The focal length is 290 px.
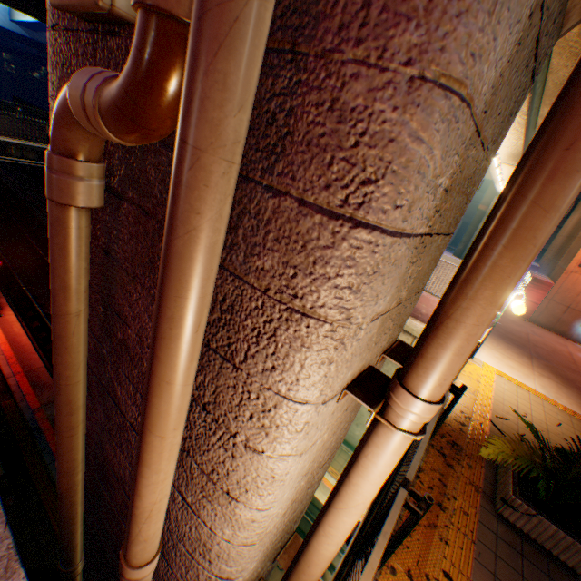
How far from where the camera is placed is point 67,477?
7.83ft

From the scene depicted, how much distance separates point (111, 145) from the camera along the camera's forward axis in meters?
1.72

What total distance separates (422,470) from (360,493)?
11.9ft

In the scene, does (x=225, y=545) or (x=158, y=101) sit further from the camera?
(x=225, y=545)

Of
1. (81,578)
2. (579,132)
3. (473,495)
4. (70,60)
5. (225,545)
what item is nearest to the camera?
(579,132)

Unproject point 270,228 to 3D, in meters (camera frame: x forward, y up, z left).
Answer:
(1.10, 0.23, 0.08)

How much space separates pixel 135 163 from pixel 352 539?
435 centimetres

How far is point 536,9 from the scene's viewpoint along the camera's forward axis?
0.94m

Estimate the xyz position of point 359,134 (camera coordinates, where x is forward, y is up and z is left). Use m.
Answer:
(0.88, 0.47, -0.21)

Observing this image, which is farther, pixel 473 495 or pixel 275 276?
pixel 473 495

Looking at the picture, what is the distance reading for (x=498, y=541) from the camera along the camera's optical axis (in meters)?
3.76

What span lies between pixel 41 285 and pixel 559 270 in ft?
92.7

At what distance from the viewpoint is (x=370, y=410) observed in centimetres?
142

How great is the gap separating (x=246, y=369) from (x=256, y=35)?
3.79 feet

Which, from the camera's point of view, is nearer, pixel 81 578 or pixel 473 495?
pixel 81 578

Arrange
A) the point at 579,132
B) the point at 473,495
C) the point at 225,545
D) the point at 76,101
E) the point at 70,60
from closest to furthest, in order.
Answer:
the point at 579,132, the point at 76,101, the point at 225,545, the point at 70,60, the point at 473,495

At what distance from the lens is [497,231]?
104 centimetres

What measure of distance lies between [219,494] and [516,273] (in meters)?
1.81

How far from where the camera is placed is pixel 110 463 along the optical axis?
2609mm

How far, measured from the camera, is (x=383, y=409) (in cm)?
143

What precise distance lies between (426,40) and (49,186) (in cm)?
173

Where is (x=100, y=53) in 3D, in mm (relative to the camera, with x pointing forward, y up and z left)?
(1629, 1331, 1066)

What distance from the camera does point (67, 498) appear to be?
2498mm
